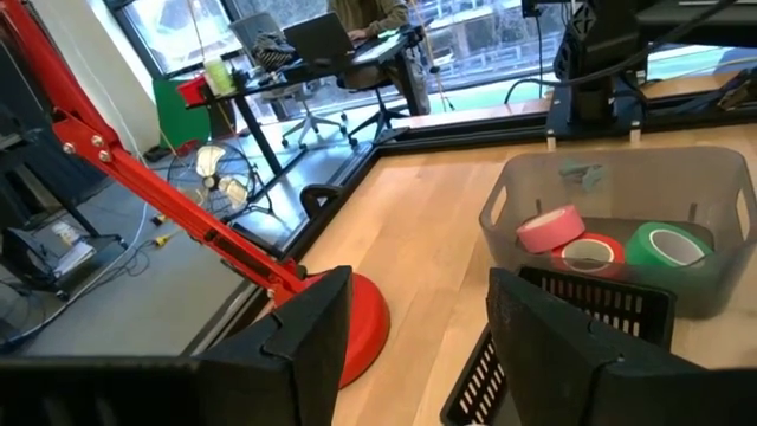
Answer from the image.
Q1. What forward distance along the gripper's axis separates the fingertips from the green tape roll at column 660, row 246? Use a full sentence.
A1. The approach-axis offset between the TCP and the green tape roll at column 660, row 246 is 19.9 cm.

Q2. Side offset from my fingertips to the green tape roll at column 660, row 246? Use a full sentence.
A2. In the left-right direction, the green tape roll at column 660, row 246 is displaced from the claw by 22.7 cm to the right.

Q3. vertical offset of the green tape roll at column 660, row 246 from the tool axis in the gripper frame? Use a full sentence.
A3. In the gripper's frame, the vertical correction needed to align with the green tape roll at column 660, row 246 is 7.9 cm down.

